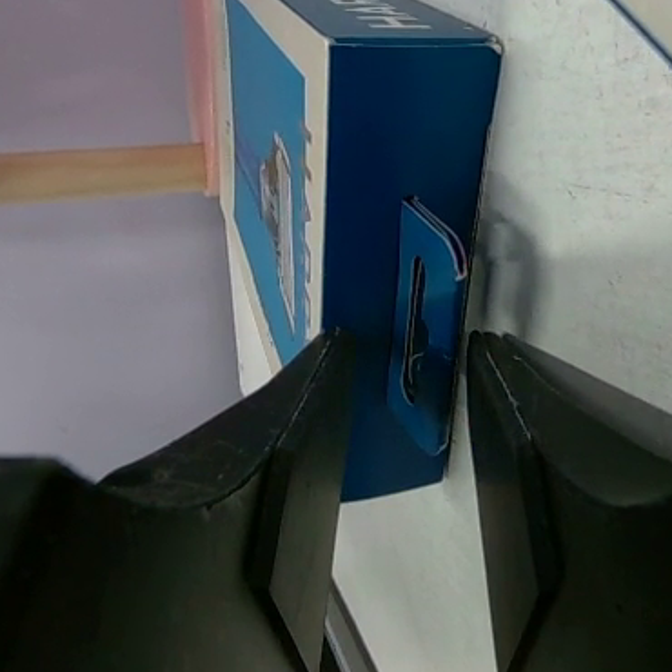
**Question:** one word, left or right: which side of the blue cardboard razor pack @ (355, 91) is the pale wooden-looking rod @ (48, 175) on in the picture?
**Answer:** left

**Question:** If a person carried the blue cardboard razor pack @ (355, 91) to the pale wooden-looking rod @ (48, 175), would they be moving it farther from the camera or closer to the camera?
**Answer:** farther

